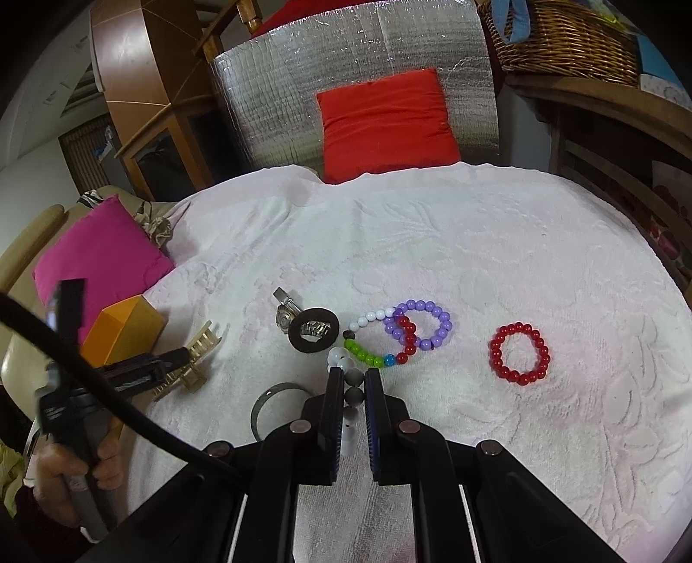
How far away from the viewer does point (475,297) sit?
Roughly 240 millimeters.
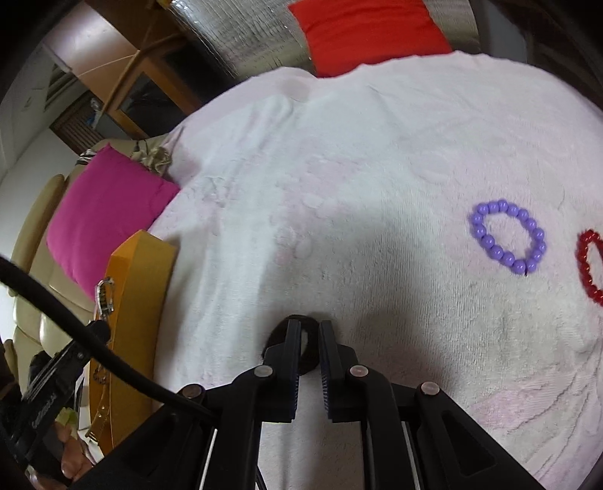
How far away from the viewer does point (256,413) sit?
Roughly 61 millimeters.
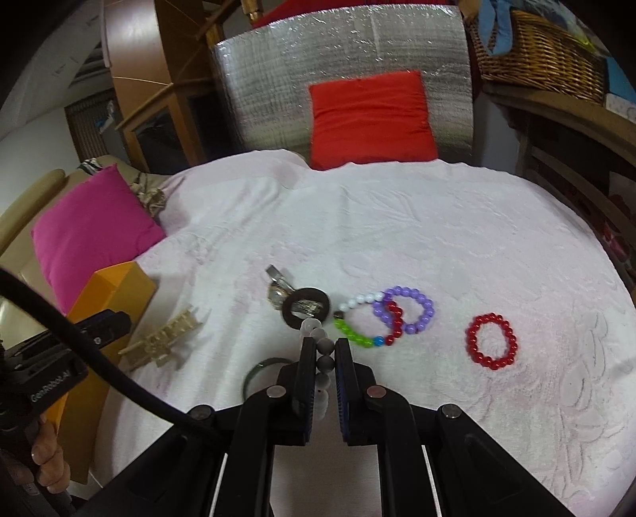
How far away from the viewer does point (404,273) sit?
Roughly 261 millimeters.
